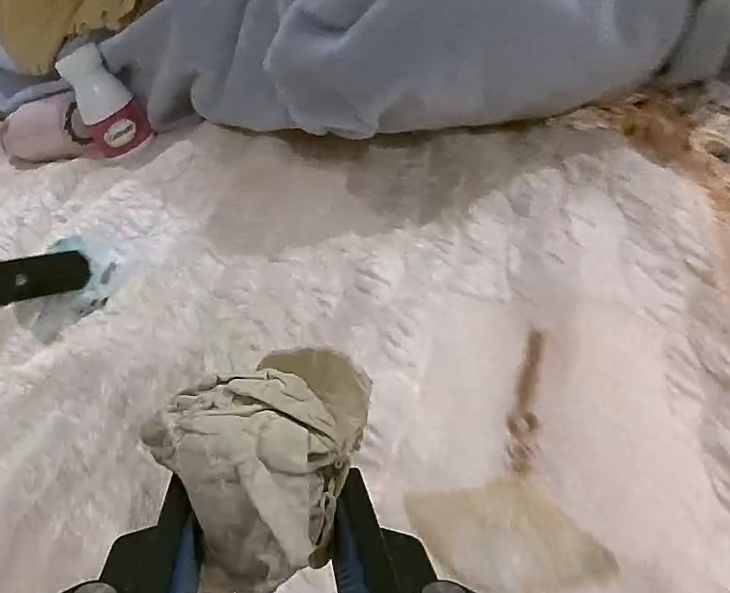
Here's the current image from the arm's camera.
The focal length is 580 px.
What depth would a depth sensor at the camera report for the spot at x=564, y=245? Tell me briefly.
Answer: Approximately 10 inches.
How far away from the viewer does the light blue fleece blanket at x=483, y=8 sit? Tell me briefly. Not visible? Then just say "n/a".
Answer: Estimated at 10 inches.
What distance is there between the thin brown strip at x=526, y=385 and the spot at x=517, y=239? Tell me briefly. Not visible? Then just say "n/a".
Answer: My estimate is 3 inches.
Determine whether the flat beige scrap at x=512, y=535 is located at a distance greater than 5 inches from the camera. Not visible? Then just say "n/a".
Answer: Yes
